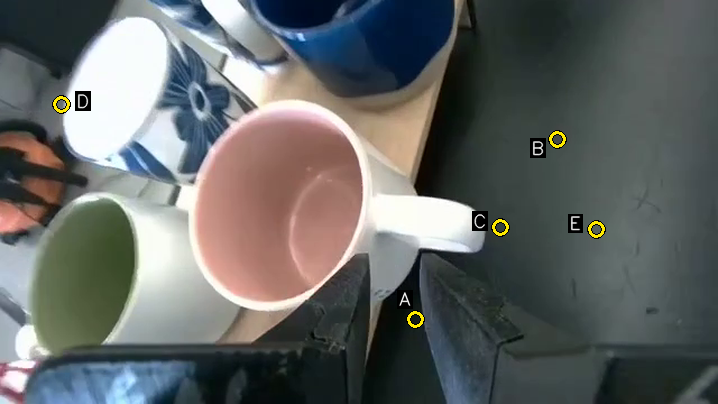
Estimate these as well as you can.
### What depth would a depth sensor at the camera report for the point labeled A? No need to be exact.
About 26 cm.

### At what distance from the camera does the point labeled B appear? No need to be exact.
About 24 cm.

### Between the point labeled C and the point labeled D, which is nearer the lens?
The point labeled C.

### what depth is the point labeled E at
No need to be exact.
About 22 cm.

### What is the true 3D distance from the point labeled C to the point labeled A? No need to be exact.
About 9 cm.

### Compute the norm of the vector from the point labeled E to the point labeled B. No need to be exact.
About 6 cm.

